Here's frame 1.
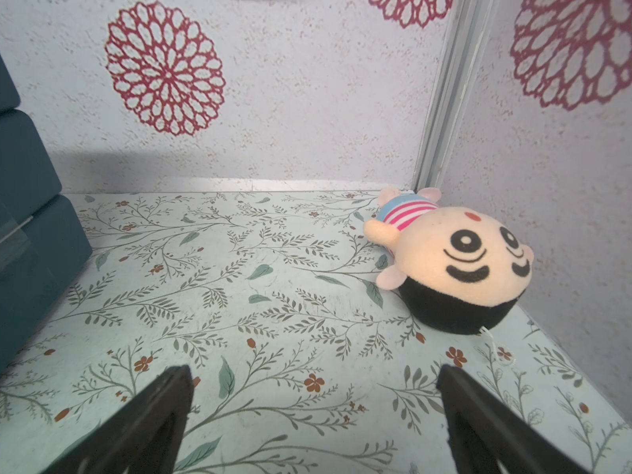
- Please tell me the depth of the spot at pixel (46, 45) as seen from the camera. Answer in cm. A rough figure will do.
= 38
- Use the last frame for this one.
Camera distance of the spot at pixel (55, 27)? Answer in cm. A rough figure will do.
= 37
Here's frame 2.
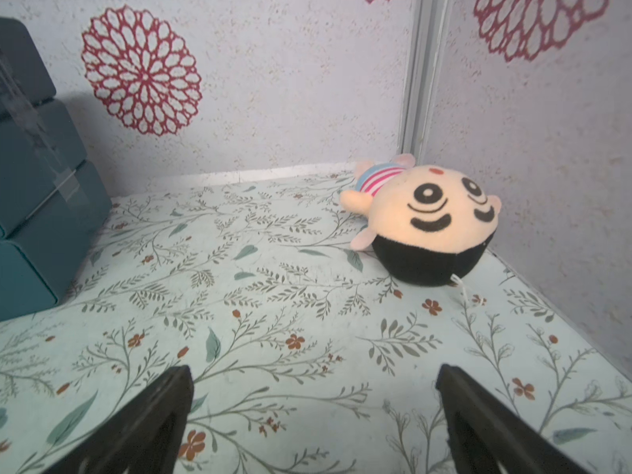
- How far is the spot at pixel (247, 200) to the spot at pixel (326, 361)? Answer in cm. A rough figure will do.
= 29
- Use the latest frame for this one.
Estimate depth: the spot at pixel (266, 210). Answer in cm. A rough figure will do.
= 40
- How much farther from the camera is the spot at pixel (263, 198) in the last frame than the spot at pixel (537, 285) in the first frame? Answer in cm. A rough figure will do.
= 11
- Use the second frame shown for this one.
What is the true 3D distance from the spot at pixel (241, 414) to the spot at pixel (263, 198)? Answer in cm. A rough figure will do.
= 30
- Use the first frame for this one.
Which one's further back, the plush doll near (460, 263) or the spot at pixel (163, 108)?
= spot at pixel (163, 108)
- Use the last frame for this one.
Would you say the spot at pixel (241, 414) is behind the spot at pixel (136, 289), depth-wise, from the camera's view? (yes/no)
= no
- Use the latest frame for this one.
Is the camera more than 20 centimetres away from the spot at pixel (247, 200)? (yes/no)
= yes
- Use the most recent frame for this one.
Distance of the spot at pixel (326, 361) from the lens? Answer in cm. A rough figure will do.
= 21
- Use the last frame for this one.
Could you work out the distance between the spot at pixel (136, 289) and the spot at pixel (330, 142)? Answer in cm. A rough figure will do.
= 40
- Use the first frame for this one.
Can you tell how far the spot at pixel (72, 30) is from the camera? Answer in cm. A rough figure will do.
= 37
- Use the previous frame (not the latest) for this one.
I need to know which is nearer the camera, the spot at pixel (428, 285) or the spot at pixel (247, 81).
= spot at pixel (428, 285)
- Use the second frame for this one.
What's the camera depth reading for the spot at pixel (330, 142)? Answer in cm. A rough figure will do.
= 53
